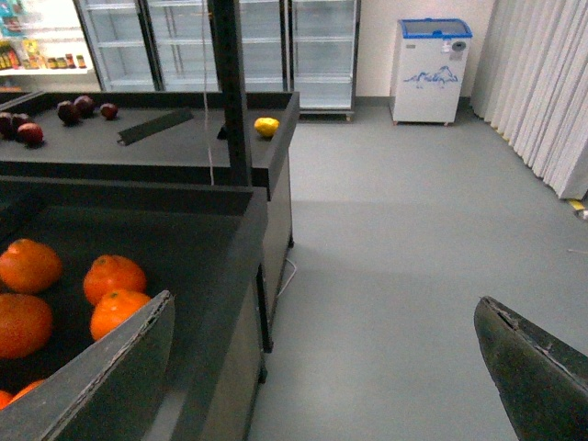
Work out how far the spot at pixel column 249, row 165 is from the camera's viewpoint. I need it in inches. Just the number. 34.0
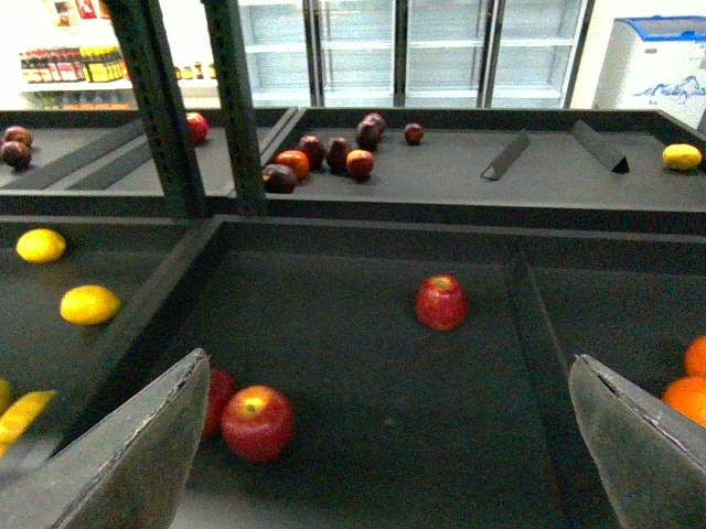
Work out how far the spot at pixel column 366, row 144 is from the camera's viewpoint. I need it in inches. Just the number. 54.7
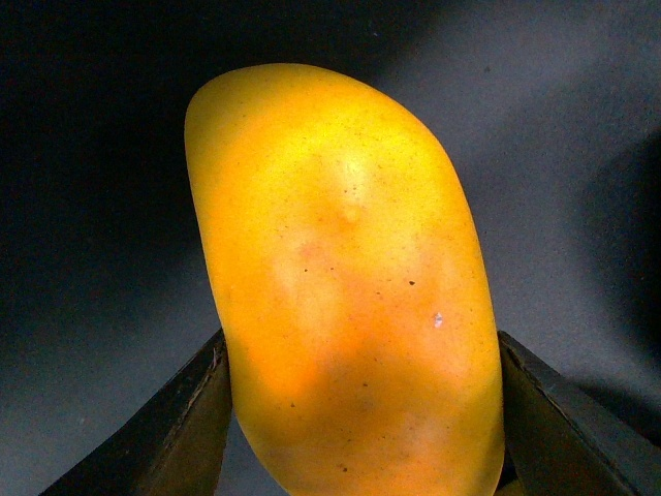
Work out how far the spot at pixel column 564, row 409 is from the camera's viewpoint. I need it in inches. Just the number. 2.8
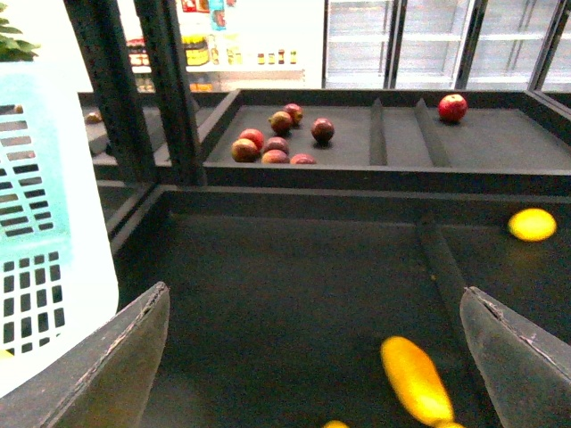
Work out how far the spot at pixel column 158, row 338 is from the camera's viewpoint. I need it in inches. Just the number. 3.6
